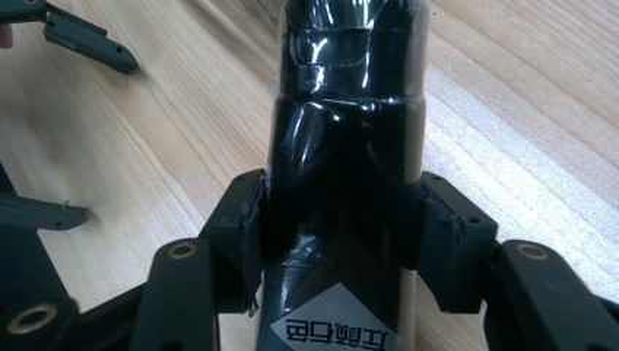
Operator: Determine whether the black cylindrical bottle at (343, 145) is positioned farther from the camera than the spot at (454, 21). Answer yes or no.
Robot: no
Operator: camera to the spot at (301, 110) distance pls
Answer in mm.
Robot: ~75 mm
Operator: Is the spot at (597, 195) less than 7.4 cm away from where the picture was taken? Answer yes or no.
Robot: no
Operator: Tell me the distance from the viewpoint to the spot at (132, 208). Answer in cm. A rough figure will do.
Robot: ~17 cm
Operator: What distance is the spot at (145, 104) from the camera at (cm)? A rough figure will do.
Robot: ~17 cm
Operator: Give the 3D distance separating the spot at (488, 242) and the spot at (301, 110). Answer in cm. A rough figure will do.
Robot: ~5 cm
